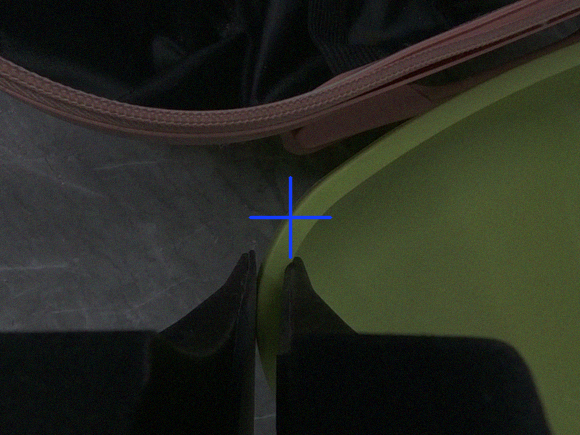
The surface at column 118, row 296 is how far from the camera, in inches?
8.2 inches
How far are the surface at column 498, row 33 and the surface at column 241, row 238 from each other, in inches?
6.0 inches
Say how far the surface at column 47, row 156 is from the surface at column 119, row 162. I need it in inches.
1.3 inches
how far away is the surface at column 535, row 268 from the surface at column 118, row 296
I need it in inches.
9.0 inches
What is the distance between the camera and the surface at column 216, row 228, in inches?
8.5 inches
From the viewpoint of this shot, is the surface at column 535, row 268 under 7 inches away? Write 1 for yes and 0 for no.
0
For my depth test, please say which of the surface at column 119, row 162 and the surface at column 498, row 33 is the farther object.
the surface at column 119, row 162
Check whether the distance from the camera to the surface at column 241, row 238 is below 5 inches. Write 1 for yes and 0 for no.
0
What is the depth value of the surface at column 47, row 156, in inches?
7.6 inches
